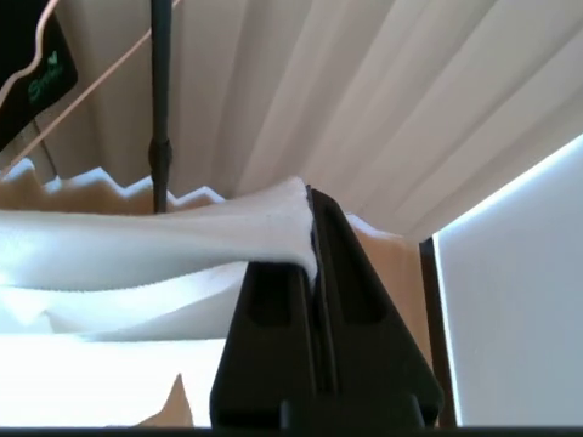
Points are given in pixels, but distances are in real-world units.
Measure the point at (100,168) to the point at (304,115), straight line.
Estimated: 74 centimeters.
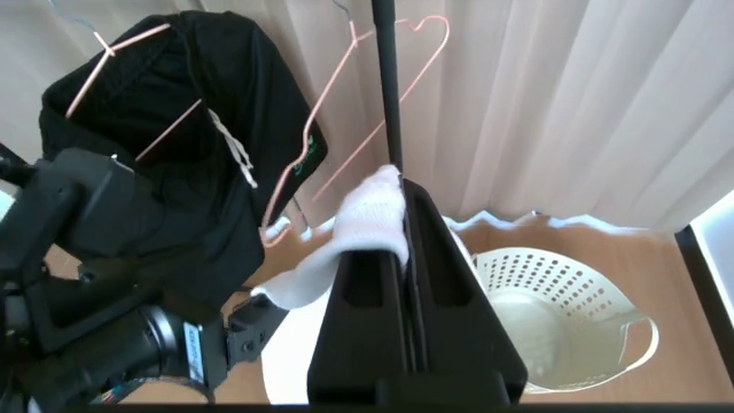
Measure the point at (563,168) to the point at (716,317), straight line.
Estimated: 69 centimeters.
